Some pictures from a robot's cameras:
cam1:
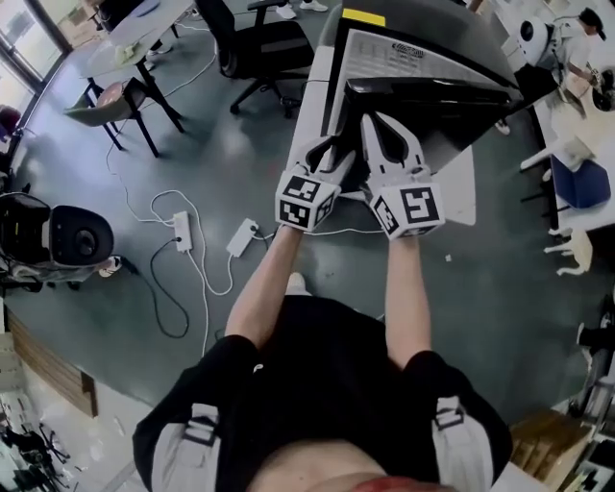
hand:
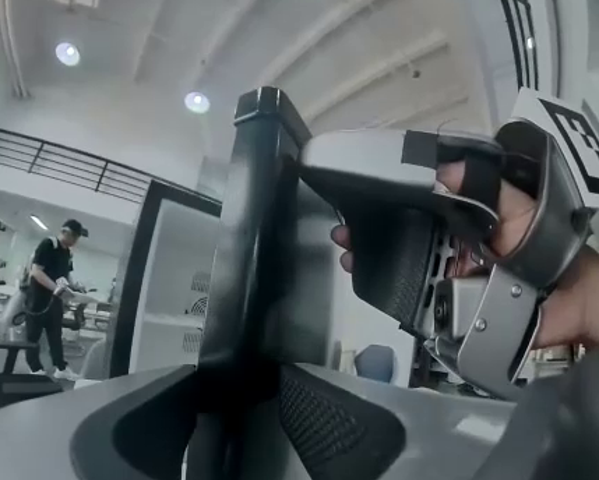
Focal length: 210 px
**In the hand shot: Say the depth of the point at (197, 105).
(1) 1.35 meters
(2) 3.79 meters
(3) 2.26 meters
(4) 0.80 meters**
2

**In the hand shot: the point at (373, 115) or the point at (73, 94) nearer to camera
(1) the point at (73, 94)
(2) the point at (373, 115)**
1

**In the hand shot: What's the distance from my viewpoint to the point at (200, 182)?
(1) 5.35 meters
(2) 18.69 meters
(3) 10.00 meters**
1

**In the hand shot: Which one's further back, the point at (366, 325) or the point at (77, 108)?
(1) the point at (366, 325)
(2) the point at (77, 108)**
2

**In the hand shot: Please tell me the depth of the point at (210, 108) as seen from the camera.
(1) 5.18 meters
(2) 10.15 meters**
1

